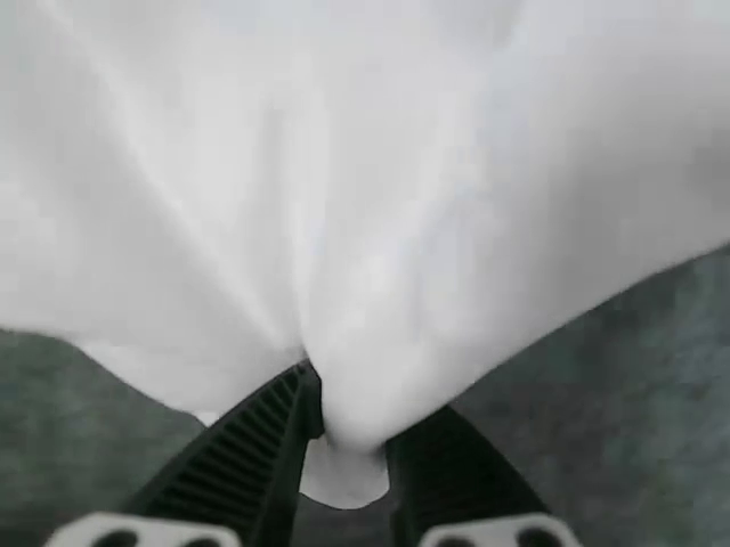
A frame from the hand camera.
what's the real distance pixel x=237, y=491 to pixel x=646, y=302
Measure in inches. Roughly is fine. 5 inches
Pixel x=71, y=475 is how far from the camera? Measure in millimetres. 154 millimetres
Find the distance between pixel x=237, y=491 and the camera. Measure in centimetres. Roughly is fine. 8 centimetres
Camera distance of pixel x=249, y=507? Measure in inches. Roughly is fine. 3 inches
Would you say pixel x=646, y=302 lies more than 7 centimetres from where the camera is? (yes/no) yes
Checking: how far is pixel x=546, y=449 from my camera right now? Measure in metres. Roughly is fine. 0.17 metres
